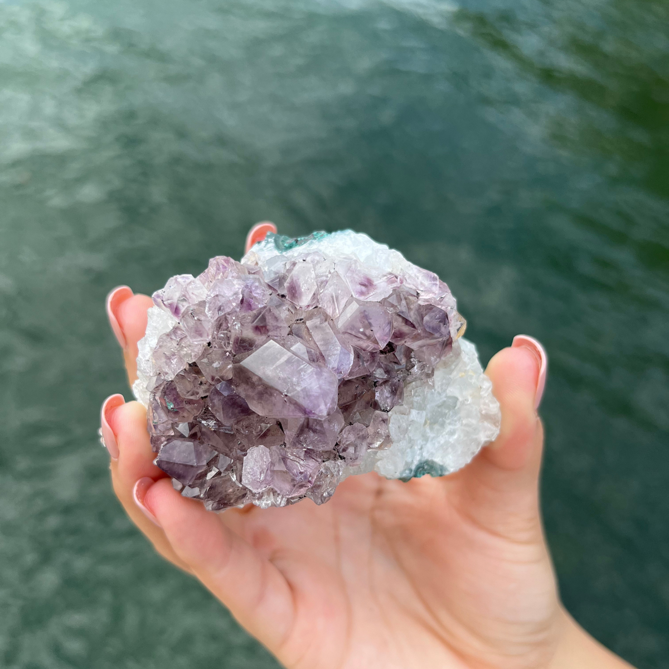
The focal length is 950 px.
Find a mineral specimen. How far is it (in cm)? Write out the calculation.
Pixel: (310, 372)
Opposite edges: (136, 382), (478, 364)
Span in pixels = √((478 - 136)² + (382 - 364)²) = 342 px
Physical span ≈ 9.2 cm
Depth = focal length × physical span / span in pixels = 950 × 9.2 / 342 = 25.6 cm
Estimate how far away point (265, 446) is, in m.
0.253
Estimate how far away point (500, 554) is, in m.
0.288
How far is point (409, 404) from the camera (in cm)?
27.3
